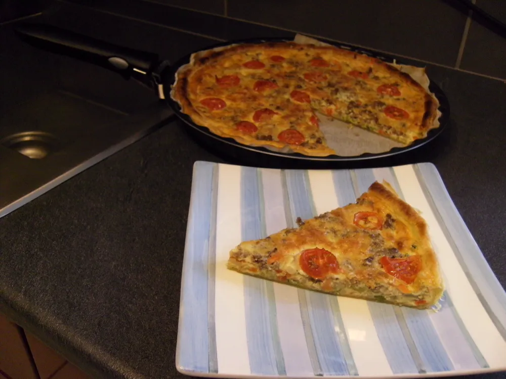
Q1. Estimate the actual length of the quiche at (300, 94). Round it.
A1. Around 25 centimetres

Q2. Based on this photo, what's the distance between the quiche at (300, 94) and the black handle grip at (89, 50)? Round it.
A2. Around 20 centimetres

Q3. Could you tell me the width of the triangular quiche slice at (353, 252)? Round it.
A3. Around 8 centimetres

Q4. The black handle grip at (89, 50) or the triangular quiche slice at (353, 252), farther from camera?
A4. The black handle grip

Q5. Which of the quiche at (300, 94) and the sliced cherry tomato at (402, 267) is at the front, depth-wise?
A5. The sliced cherry tomato

Q6. The triangular quiche slice at (353, 252), length end to end? Round it.
A6. Around 14 centimetres

